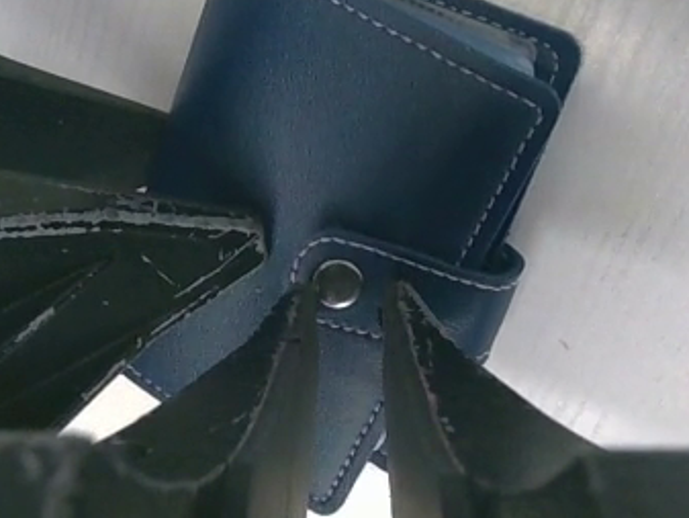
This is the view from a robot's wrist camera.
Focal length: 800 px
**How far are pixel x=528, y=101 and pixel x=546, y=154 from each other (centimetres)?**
1.5 cm

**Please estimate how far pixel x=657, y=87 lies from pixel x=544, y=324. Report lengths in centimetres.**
5.3 cm

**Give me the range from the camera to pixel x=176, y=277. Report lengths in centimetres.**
16.0 cm

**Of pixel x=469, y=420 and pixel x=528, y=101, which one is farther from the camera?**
Pixel x=528, y=101

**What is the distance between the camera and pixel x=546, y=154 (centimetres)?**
16.0 cm

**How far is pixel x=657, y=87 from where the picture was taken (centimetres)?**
14.9 cm

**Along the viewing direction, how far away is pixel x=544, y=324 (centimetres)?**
17.0 cm

